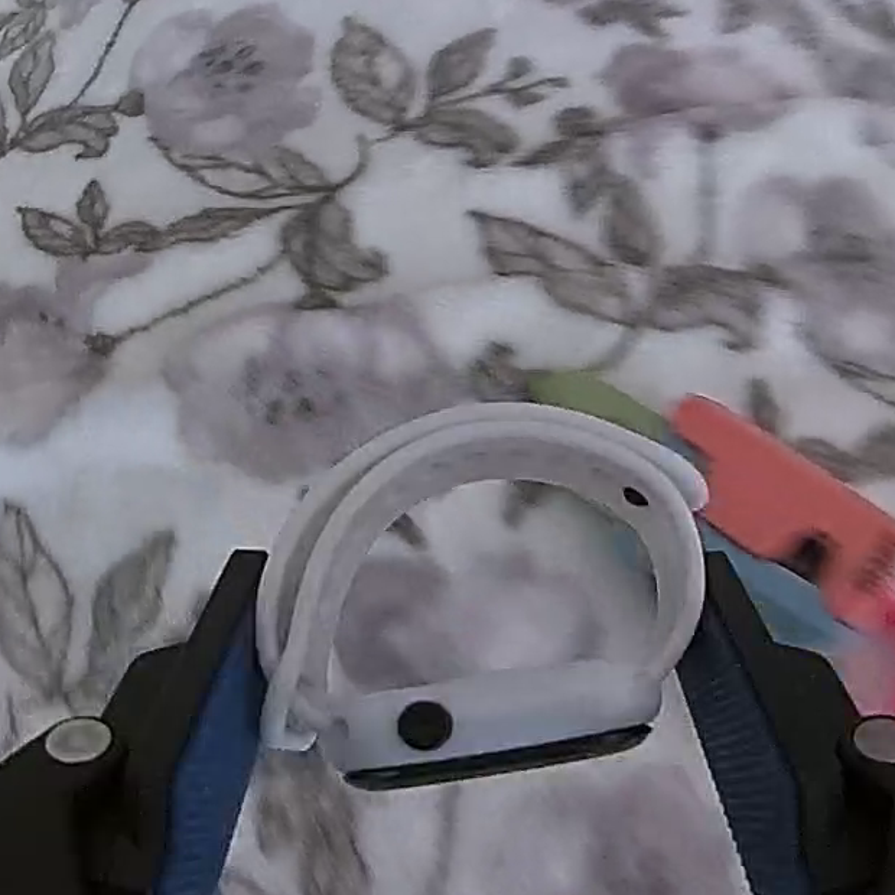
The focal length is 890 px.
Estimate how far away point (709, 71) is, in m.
0.295
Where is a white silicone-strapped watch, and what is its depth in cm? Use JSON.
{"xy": [494, 718], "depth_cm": 9.1}
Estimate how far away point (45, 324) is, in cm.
23.7
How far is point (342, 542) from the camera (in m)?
0.110
